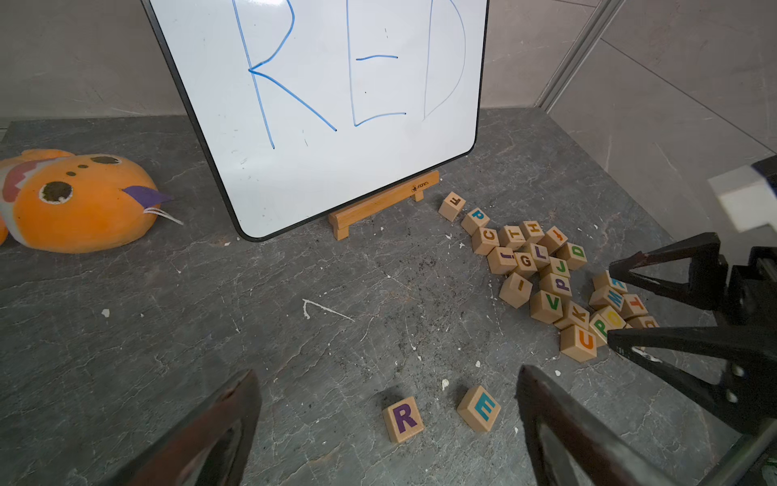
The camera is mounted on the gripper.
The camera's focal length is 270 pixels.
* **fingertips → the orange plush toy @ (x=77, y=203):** 0.351 m.
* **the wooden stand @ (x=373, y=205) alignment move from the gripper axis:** Left by 0.019 m; down by 0.050 m.
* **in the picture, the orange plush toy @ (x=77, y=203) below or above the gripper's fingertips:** Above.
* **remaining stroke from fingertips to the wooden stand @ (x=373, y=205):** 0.291 m.
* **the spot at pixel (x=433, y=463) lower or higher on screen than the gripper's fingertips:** Lower.
